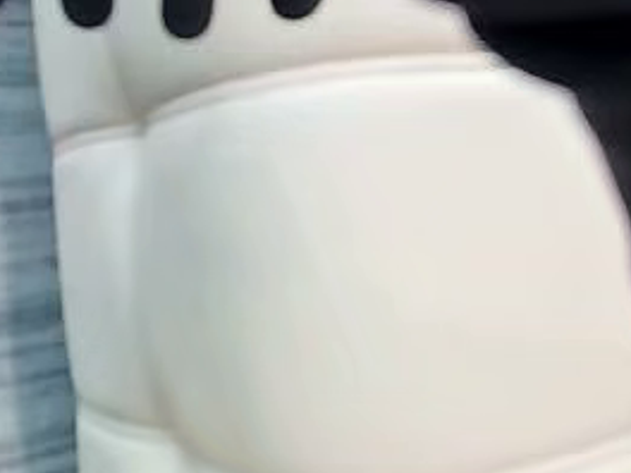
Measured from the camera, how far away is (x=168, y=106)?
35.4 centimetres

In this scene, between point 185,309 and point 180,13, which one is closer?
point 180,13

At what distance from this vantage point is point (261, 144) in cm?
31.9

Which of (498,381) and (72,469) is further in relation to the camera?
(72,469)

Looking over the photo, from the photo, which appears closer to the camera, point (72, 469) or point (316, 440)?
point (316, 440)

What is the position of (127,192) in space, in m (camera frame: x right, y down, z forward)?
(-0.106, -0.024, 0.397)

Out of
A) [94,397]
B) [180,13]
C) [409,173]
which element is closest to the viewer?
[180,13]

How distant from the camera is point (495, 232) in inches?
13.65

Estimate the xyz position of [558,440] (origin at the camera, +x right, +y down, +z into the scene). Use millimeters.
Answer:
(104, 88, 366)

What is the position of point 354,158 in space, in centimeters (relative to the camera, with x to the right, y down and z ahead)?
(1.6, -3.4, 31.9)

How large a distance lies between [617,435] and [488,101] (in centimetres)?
16.9

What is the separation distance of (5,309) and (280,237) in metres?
0.352

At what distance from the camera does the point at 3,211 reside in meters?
0.567

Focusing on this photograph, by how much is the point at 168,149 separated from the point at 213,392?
11.9cm

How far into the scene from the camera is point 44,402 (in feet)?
1.959

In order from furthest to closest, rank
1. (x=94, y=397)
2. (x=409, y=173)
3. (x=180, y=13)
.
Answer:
(x=94, y=397) → (x=409, y=173) → (x=180, y=13)

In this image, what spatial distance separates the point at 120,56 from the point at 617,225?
27.1cm

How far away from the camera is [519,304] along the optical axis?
0.354m

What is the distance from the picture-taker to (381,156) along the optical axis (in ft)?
1.055

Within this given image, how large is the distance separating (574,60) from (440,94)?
0.836ft

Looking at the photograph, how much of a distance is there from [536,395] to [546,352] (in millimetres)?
19

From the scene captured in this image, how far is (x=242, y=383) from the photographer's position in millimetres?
334

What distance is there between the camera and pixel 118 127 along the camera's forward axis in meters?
0.401
